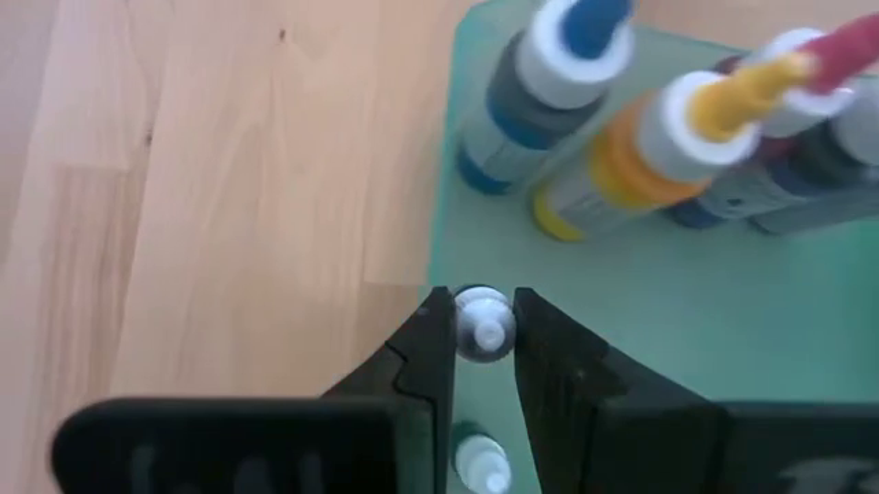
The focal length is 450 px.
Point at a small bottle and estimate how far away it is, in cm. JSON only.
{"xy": [484, 314], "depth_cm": 9.6}
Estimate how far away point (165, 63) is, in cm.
19.9
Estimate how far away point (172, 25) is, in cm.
20.3
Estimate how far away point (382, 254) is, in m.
0.197
